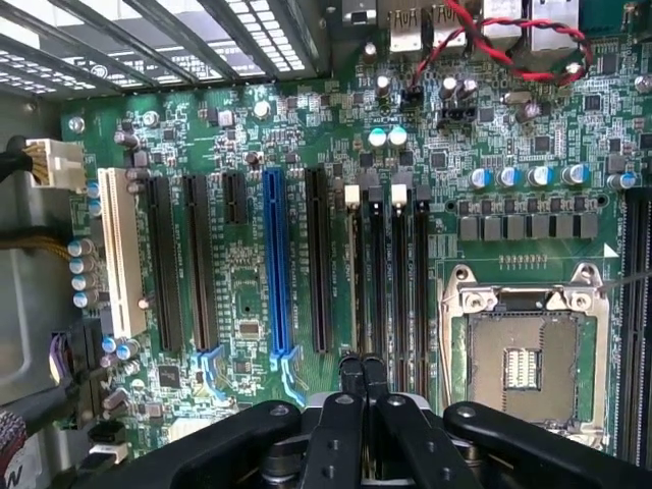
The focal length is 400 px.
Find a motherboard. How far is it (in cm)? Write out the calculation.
Pixel: (279, 228)
Edges: (79, 245), (635, 242)
Size in the image = √((635 - 79)² + (245 - 242)²) = 556 px
True size ≈ 26.9 cm
Distance = focal length × true size / size in the image = 400 × 26.9 / 556 = 19.4 cm
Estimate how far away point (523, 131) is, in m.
0.18
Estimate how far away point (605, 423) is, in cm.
19.0
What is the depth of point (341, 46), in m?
0.18
